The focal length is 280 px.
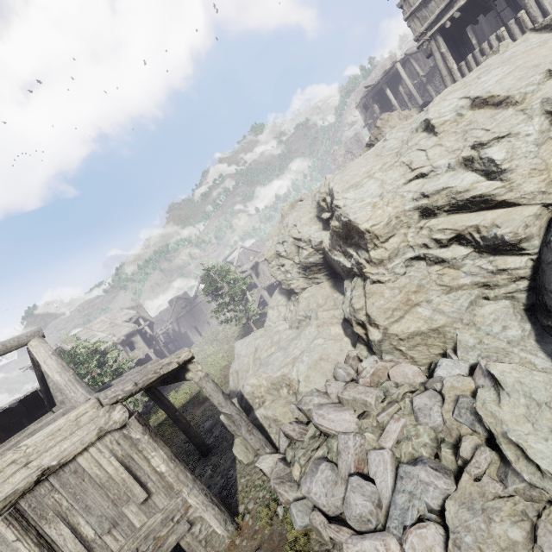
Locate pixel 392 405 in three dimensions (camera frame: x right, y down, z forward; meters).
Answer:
(2.54, 2.82, 5.99)

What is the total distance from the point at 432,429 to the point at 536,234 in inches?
178

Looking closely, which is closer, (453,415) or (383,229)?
(453,415)

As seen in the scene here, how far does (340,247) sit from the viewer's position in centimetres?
958

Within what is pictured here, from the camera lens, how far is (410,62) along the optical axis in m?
29.5

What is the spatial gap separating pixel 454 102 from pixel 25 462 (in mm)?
12611

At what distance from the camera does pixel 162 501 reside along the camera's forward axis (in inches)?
251

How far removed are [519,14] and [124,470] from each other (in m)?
18.9

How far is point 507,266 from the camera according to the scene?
19.7 ft

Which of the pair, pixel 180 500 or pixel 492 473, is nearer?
pixel 492 473

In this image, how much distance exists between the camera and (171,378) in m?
8.66

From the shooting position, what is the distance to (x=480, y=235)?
632 centimetres

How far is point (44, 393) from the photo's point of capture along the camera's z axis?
11.0 m

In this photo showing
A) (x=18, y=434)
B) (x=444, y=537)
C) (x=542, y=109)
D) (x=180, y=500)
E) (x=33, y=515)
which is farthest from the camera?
(x=18, y=434)

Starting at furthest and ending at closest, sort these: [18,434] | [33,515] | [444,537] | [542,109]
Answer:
[18,434], [542,109], [33,515], [444,537]

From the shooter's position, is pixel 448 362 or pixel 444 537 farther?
pixel 448 362

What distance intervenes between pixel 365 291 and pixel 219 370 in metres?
17.5

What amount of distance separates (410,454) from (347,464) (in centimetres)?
125

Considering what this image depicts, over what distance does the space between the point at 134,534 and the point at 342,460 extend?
468 cm

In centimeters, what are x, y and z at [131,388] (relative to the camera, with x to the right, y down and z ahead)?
(-353, 275, 675)

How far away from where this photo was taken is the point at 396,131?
8.74m

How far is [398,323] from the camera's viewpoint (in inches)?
283

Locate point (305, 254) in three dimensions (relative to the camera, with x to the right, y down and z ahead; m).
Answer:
(1.35, -0.96, 12.52)
